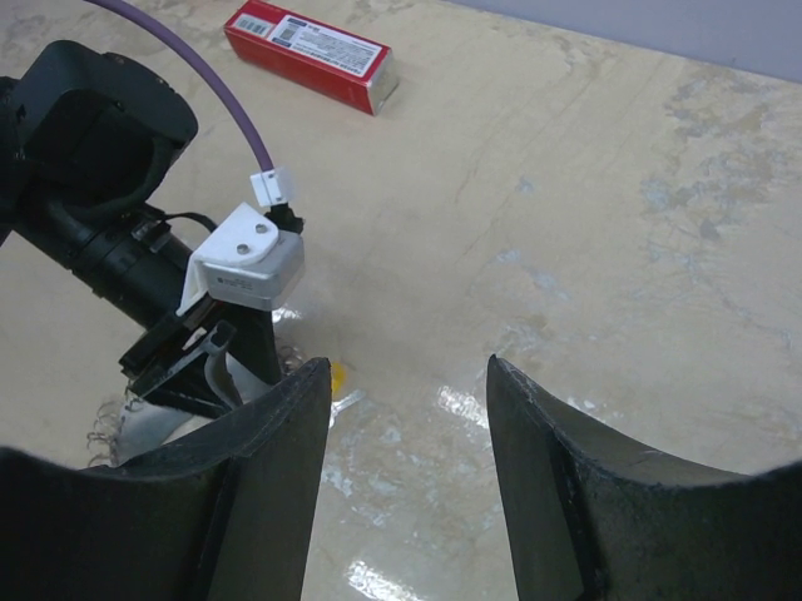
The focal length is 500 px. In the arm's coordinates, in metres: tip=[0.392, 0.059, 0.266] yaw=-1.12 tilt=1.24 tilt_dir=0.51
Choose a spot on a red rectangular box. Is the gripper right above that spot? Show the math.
Red rectangular box: at (327, 59)
Where the gripper would land: (461, 444)
Offset right in the image ≈ -0.112 m
Offset up in the image ≈ 0.352 m
Image right, in the arm's axes = (cos(yaw), sin(yaw)) = (cos(-1.12), sin(-1.12)) = (0.436, -0.900)
Image up, in the arm's axes = (-sin(yaw), cos(yaw)) = (0.900, 0.436)
Move = offset right × image right + offset up × image up = -0.112 × (0.436, -0.900) + 0.352 × (0.900, 0.436) = (0.268, 0.254) m
Goal = tip + move = (0.392, 0.059) + (0.268, 0.254) = (0.660, 0.313) m
Length of the move = √(0.268² + 0.254²) = 0.369 m
Lined up (within 0.02 m)? 0.369 ≥ 0.02, so no
